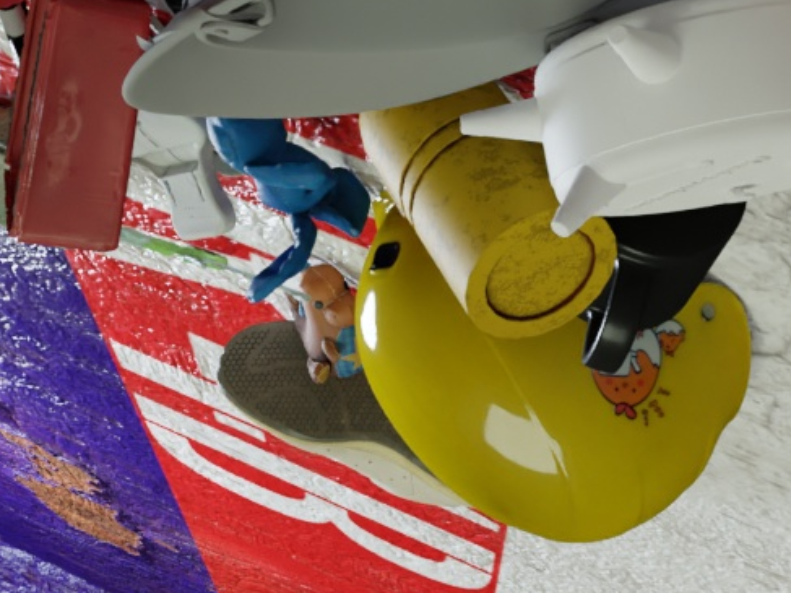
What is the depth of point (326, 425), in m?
1.070
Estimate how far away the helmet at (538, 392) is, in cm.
84.9
